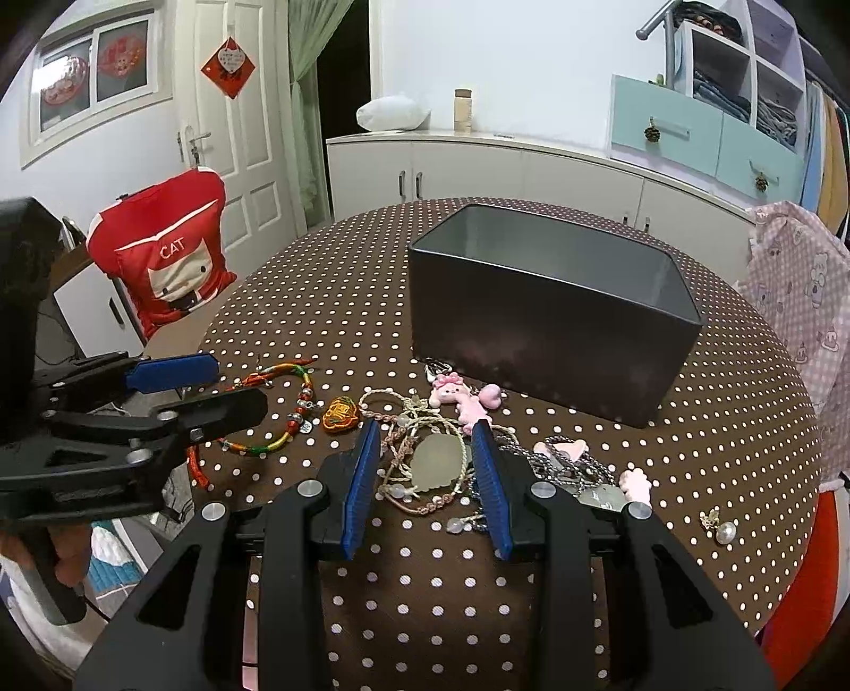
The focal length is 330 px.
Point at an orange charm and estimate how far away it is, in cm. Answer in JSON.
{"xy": [340, 415], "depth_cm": 15.1}
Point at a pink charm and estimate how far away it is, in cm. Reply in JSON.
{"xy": [462, 399], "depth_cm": 15.5}
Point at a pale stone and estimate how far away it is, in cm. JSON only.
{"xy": [438, 462], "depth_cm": 13.4}
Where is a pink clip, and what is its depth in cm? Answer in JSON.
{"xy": [635, 487], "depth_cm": 11.3}
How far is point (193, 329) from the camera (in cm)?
69.1
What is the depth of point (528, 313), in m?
0.137
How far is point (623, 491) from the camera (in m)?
0.114
